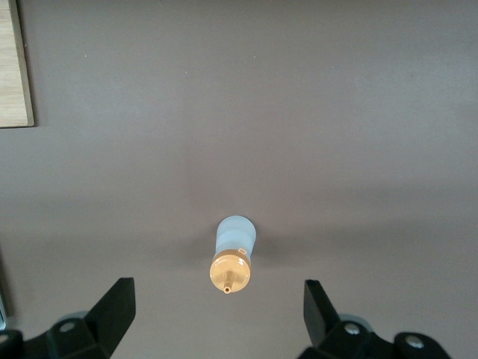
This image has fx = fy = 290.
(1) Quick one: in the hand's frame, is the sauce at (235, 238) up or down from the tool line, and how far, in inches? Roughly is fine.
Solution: 2 inches down.
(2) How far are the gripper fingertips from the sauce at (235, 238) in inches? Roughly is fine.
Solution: 11 inches.
